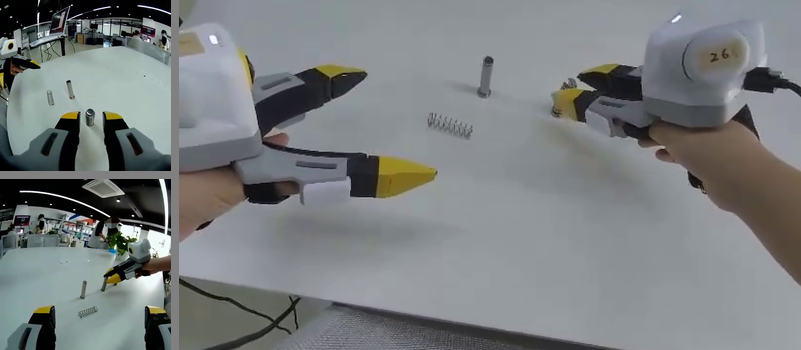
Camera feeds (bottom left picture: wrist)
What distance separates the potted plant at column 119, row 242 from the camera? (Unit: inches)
32.9 inches
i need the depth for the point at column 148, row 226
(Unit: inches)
134.9 inches
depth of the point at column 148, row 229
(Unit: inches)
134.7 inches
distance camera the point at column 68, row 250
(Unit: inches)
37.7 inches
